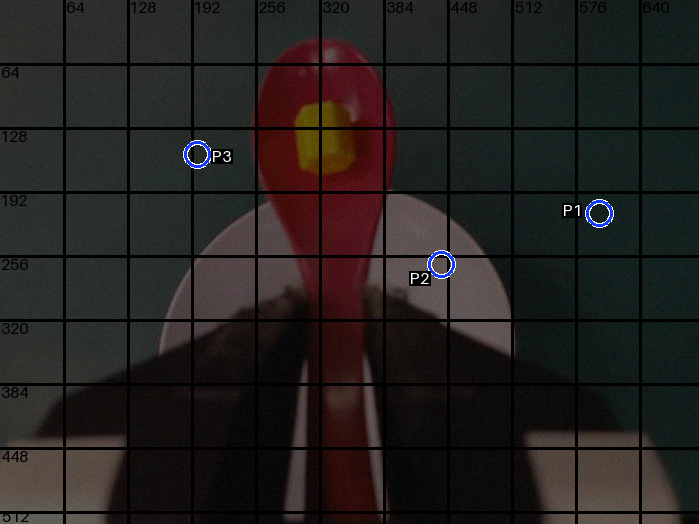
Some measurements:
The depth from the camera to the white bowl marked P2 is 0.338 m.
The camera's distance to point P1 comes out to 0.379 m.
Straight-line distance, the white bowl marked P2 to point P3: 0.179 m.
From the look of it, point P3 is 0.437 m from the camera.
